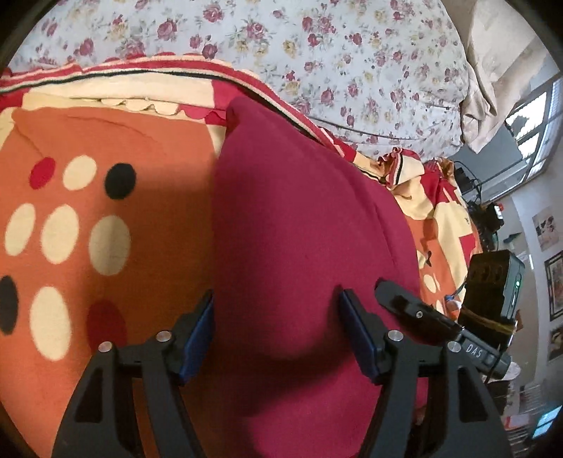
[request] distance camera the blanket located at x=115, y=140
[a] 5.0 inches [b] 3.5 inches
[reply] [a]
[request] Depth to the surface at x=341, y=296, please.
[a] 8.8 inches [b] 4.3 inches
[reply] [b]
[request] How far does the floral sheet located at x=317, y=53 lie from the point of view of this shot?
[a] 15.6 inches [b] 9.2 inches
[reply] [b]
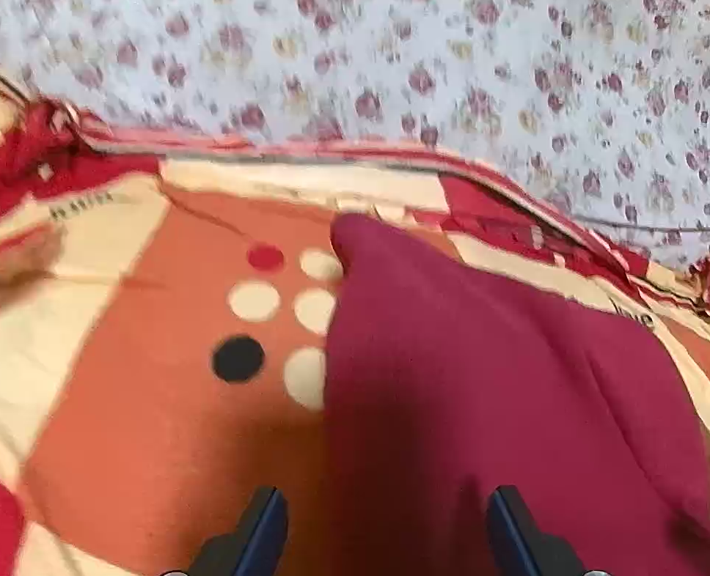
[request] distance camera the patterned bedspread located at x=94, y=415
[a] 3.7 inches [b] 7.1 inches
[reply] [b]
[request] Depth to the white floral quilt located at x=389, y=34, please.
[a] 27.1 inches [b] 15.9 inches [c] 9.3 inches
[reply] [b]
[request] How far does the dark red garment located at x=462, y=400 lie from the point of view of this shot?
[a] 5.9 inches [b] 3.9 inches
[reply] [a]
